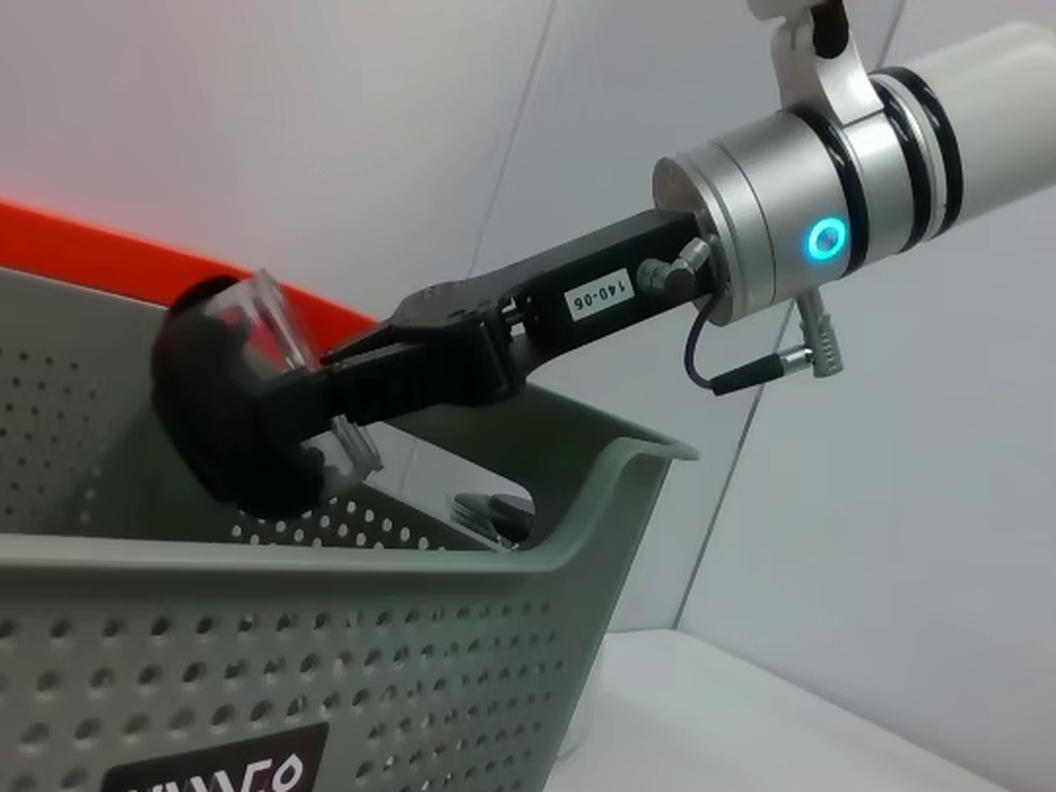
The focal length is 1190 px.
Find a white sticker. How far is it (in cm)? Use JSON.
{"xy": [606, 293], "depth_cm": 39.4}
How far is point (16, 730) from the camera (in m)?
0.213
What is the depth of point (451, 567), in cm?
28.3
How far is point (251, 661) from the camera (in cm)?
25.1
